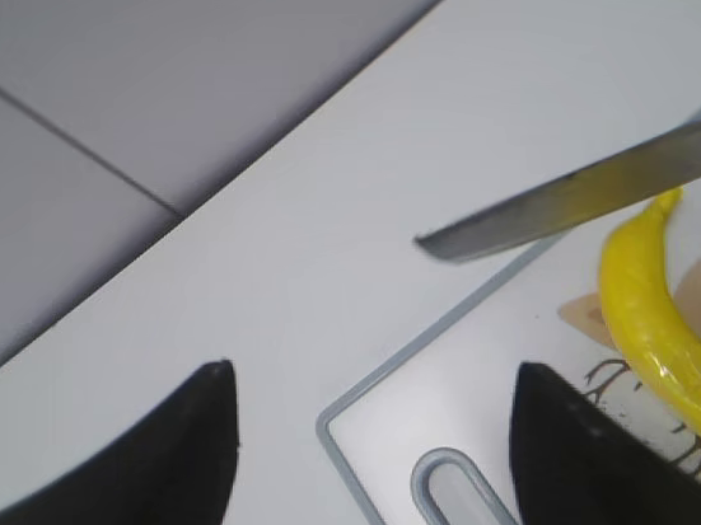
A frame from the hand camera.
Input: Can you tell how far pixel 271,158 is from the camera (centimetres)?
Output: ~46.1 centimeters
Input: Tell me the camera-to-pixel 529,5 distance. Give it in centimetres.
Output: ~44.0 centimeters
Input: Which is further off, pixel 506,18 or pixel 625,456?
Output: pixel 506,18
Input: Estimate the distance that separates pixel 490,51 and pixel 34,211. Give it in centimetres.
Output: ~32.3 centimeters
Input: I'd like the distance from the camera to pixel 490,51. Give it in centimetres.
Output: ~43.7 centimeters
